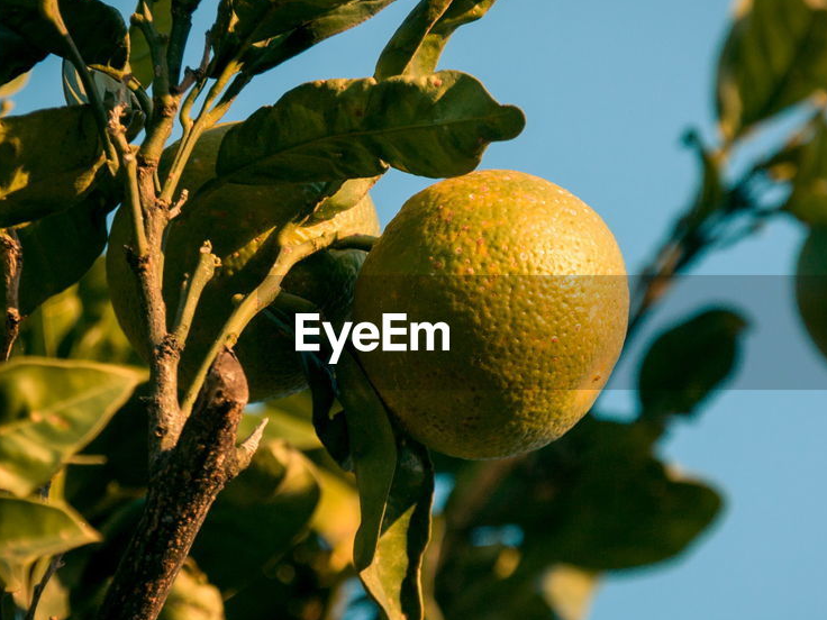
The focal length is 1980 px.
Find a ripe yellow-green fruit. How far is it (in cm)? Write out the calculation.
Location: (494, 311)
Edges: (481, 455), (512, 171)
Size in the image = √((512 - 481)² + (455 - 171)²) = 286 px
Actual size ≈ 7.7 cm
Distance = focal length × actual size / size in the image = 1980 × 7.7 / 286 = 53.3 cm
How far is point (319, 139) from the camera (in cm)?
50.7
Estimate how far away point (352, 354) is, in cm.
54.9
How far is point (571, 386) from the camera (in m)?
0.55
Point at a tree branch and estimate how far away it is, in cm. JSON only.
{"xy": [141, 583], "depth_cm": 45.8}
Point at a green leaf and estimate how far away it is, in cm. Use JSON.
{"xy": [390, 536], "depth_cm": 53.1}
